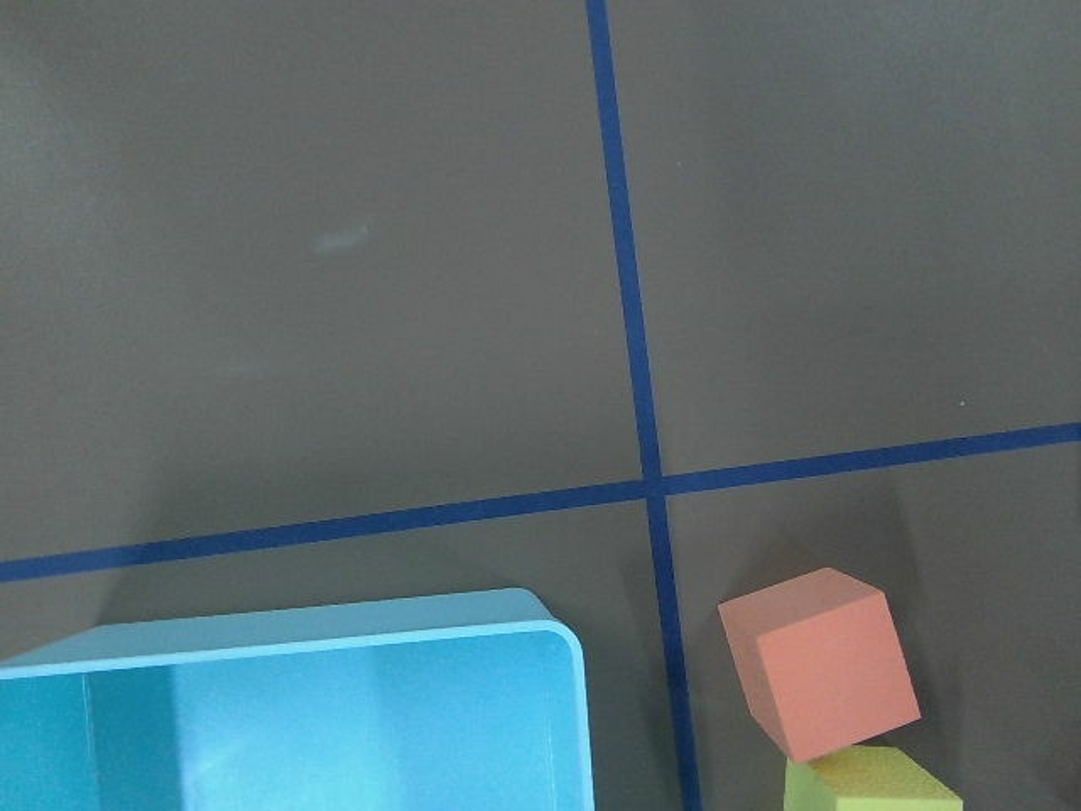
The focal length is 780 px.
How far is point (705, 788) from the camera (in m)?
0.41
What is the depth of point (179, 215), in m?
0.39
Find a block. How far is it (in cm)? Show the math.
Pixel: (813, 641)
Endpoints: (792, 580), (847, 745)
Size in the image = sqrt((847 - 792)^2 + (745 - 580)^2) = 174 px
True size: about 8.1 cm
Depth = focal length * true size / size in the image = 780 * 8.1 / 174 = 36.3 cm
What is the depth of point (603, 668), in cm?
40.6
